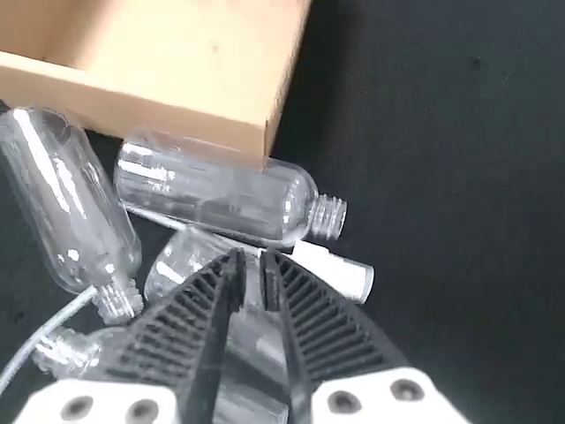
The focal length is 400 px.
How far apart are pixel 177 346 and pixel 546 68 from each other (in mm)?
285

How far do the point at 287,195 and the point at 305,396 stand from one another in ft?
0.378

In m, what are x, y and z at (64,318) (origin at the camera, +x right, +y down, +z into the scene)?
(-0.106, 0.056, 0.200)

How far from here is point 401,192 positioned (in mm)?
229

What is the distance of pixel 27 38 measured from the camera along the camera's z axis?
8.86 inches

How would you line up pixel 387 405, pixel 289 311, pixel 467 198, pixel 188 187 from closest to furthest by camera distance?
pixel 387 405
pixel 289 311
pixel 188 187
pixel 467 198

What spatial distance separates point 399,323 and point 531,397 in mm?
71

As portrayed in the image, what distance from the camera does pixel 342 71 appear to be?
0.838ft

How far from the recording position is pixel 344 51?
0.855 ft

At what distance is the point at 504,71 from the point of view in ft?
0.844

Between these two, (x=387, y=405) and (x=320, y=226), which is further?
(x=320, y=226)

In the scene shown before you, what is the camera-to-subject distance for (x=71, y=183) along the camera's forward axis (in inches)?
7.24

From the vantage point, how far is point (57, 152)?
186 millimetres

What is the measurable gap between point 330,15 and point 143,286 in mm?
209

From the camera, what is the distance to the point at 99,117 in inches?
8.19

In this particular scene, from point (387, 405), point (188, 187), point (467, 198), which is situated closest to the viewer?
point (387, 405)

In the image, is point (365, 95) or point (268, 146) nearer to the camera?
point (268, 146)

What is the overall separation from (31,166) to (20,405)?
0.114 metres

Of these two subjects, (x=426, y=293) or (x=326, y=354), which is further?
(x=426, y=293)

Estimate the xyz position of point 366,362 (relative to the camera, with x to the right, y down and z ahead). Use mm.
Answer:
(19, 34, 87)

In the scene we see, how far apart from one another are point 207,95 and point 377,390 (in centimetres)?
20.9

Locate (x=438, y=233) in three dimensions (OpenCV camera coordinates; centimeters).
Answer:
(8.8, 1.5, 22.1)

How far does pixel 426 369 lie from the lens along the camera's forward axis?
0.649 feet
